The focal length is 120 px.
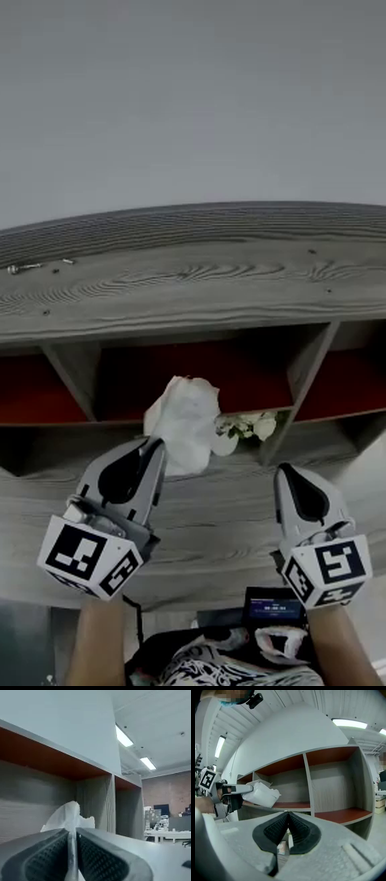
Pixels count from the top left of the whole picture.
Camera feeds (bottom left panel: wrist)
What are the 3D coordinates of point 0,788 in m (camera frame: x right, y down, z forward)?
(-0.194, 0.012, 0.207)

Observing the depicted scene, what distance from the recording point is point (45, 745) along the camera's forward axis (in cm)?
16.6

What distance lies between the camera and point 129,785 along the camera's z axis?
0.47 m

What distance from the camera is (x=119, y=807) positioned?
561 millimetres

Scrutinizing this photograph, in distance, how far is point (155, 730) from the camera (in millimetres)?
2657

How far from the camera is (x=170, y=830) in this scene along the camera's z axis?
208.6 centimetres

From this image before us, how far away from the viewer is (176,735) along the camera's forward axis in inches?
111.04

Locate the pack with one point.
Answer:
[68, 815]

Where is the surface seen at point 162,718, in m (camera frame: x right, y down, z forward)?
(1.440, -1.311, 2.227)

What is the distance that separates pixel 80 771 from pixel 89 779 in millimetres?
71

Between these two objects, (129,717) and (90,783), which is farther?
(129,717)

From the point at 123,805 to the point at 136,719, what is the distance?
235.8 cm

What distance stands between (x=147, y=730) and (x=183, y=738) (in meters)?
1.16

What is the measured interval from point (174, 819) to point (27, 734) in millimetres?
2551

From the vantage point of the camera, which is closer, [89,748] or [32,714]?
[32,714]

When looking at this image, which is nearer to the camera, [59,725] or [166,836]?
[59,725]

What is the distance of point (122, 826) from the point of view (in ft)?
1.77

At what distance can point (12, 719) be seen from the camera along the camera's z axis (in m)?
0.23
